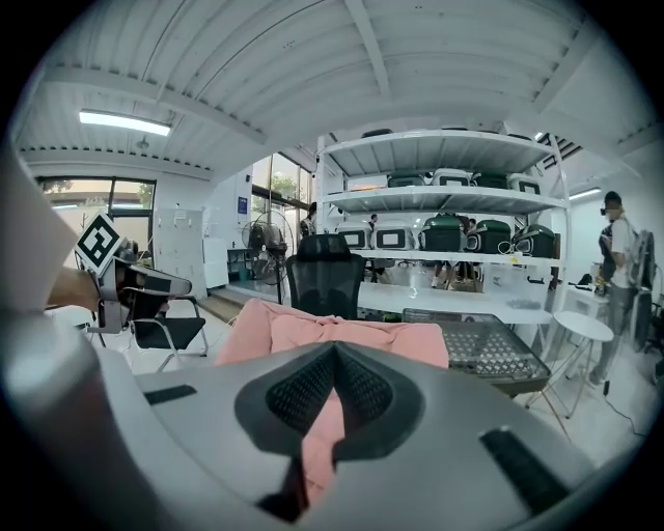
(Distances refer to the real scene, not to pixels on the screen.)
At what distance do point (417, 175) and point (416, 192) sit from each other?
1.010 ft

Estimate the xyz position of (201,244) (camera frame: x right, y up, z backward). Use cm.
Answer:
(-272.2, 41.6, -261.0)

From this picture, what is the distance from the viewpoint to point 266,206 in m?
4.800

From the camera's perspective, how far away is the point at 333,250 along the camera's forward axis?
3.401 ft

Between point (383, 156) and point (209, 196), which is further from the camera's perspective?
point (209, 196)

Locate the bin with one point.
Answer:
(487, 346)

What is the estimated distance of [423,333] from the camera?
1.125ft

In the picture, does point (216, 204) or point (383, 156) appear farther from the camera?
point (216, 204)

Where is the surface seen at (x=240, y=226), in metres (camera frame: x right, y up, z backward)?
(-2.568, 1.027, -3.784)

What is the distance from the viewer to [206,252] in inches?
107.22

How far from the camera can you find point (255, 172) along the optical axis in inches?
169.14

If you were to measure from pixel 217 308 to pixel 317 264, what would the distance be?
2301 mm

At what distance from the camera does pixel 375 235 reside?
1.273 metres

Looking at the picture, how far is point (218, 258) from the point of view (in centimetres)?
295.4

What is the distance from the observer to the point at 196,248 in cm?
251.9

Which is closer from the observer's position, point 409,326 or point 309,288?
point 409,326

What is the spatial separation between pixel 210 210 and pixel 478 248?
4646 millimetres

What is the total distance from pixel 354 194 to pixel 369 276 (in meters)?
1.081
